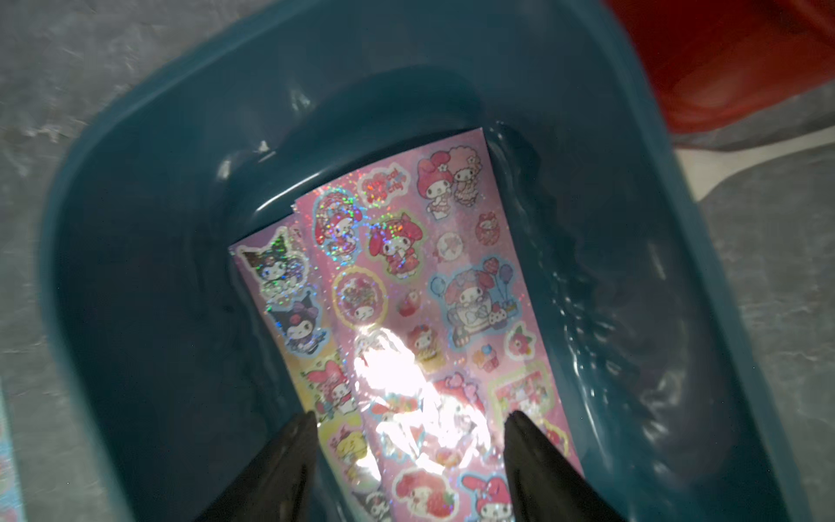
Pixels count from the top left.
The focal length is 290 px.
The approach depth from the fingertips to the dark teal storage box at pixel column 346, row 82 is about 4.5 cm.
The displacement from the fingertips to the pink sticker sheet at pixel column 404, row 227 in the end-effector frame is 0.3 cm left, 4.4 cm up and 5.5 cm forward.
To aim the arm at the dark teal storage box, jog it 2.1 cm left and 9.4 cm up.
